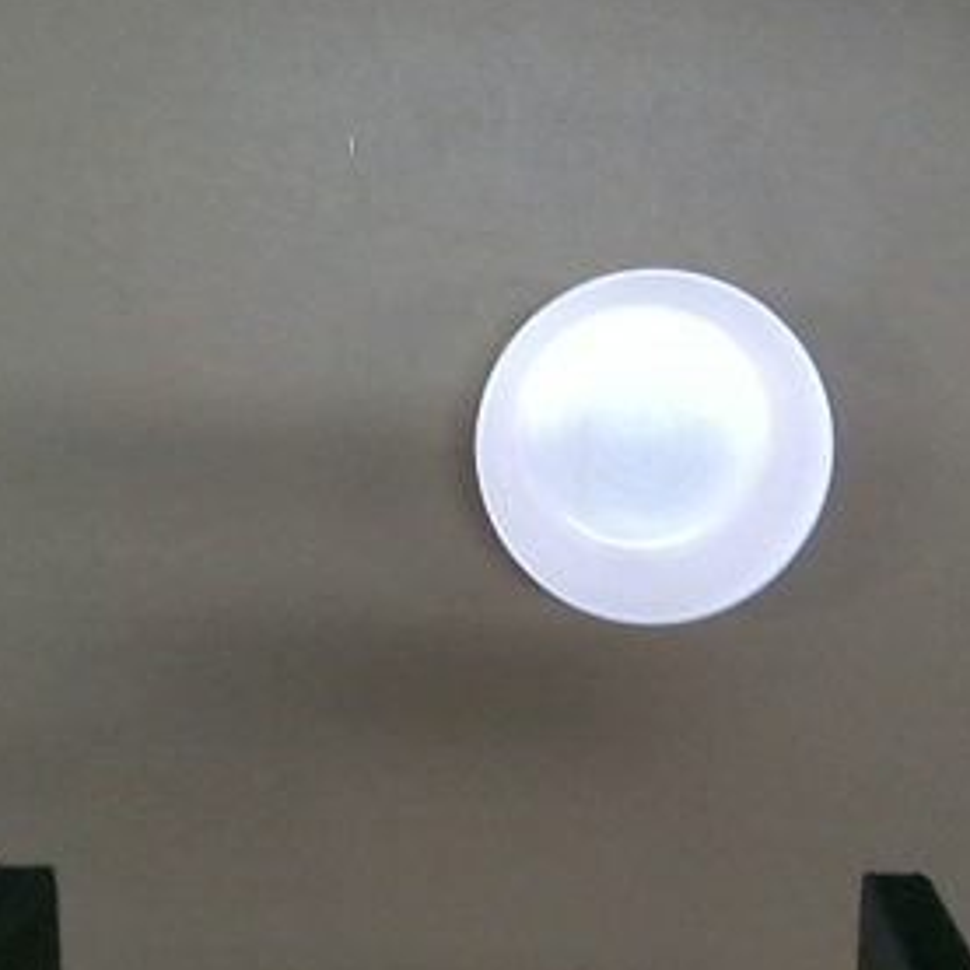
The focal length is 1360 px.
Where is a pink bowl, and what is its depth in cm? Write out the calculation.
Location: (660, 449)
Edge pixels: (474, 448), (835, 448)
Size in pixels = 835 - 474 = 361 px
Real size ~ 13.0 cm
Distance = focal length * real size / size in pixels = 1360 * 13.0 / 361 = 49.0 cm
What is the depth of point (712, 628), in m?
0.50
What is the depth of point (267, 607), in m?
0.49
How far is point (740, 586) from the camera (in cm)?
49.2
